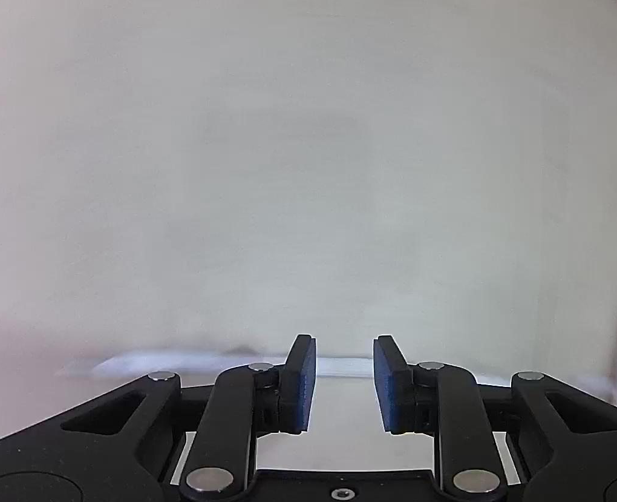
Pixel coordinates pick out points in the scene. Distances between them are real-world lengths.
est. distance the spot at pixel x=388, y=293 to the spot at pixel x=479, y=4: 25.2 centimeters
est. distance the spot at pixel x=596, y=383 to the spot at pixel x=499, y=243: 14.4 centimeters
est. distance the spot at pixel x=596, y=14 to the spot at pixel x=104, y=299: 53.6 centimeters
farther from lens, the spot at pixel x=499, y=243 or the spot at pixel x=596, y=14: the spot at pixel x=596, y=14
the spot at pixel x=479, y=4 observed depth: 31.2 centimeters
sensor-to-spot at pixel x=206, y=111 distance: 22.7 centimeters
